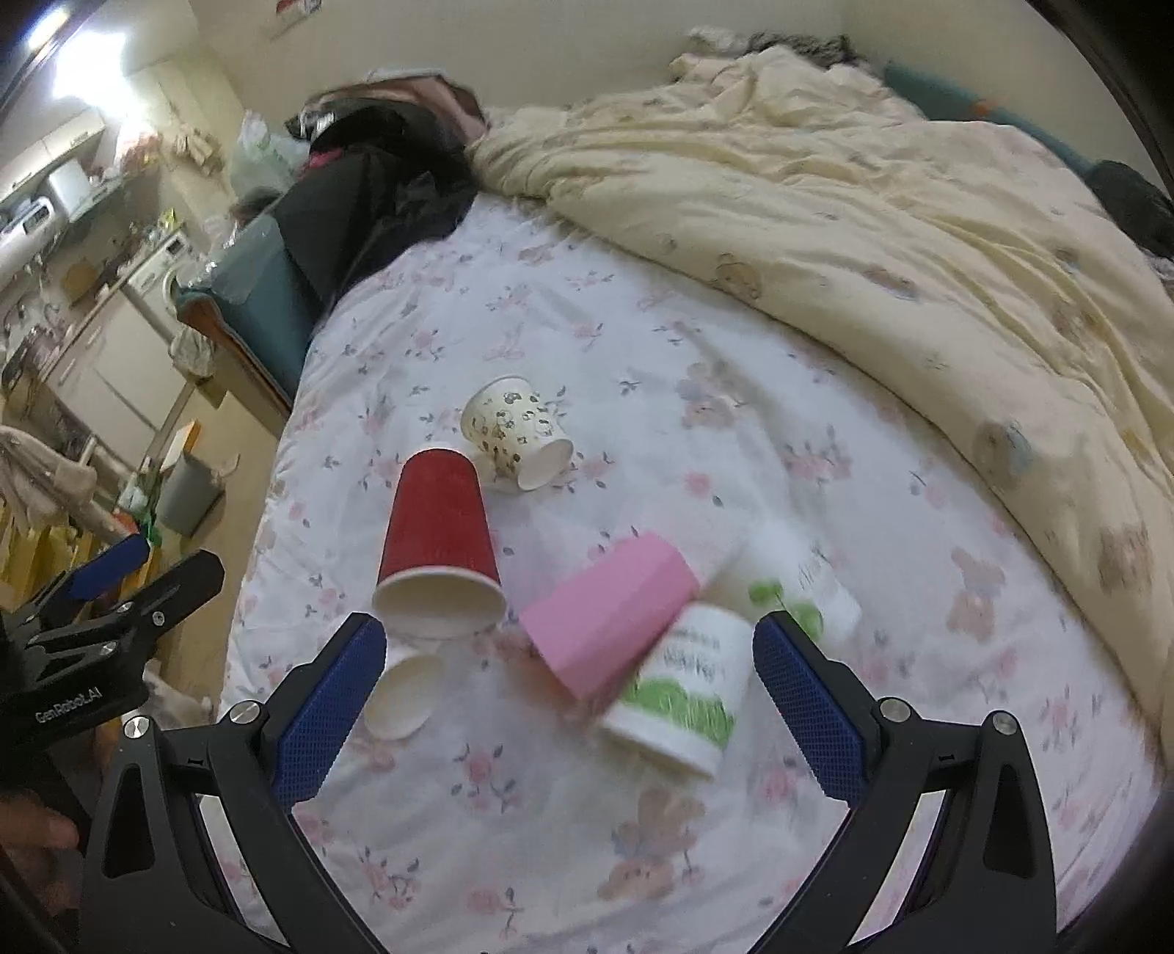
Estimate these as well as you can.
Distance of the floral bedsheet seen at <503, 829> from the lens?
about 22.2 centimetres
How much jaw opening does the yellow cartoon-print paper cup seen at <507, 419> require?
about 5.8 centimetres
How long is the yellow cartoon-print paper cup seen at <507, 419> in reality?
about 9.0 centimetres
